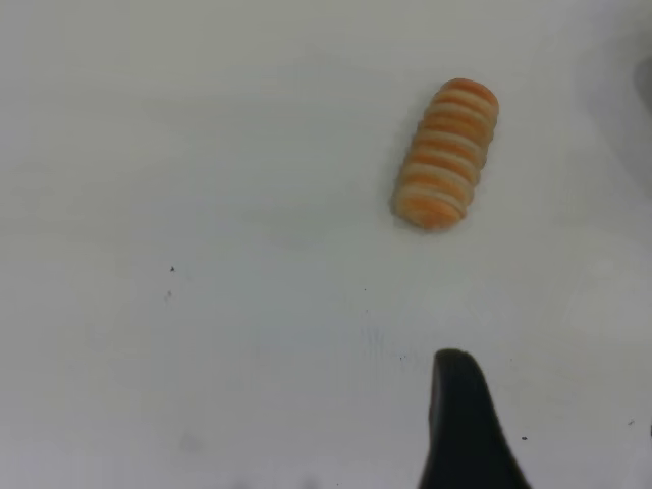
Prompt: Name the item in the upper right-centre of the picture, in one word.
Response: Bread

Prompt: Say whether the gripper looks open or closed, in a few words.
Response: It looks open.

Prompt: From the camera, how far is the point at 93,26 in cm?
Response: 57.1cm

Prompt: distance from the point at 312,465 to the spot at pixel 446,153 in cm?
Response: 26.6cm

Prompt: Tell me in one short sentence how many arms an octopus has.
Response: An octopus has eight arms.

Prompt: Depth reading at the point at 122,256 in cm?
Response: 49.3cm

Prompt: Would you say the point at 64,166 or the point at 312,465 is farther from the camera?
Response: the point at 64,166

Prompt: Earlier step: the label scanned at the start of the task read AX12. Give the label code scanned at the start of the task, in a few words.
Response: AX12

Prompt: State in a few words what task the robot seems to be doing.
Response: Probably picking something up.

